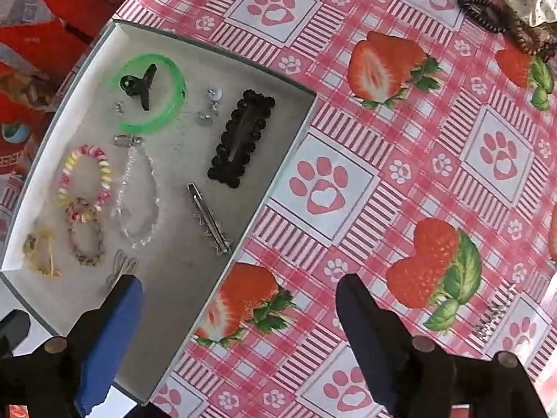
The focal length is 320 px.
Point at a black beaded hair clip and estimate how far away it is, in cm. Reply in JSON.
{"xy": [245, 127], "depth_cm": 26.0}
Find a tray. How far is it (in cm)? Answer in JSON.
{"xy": [181, 271], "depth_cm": 26.3}
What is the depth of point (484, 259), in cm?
21.7
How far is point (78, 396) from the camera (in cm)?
6.3
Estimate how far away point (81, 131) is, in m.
0.30
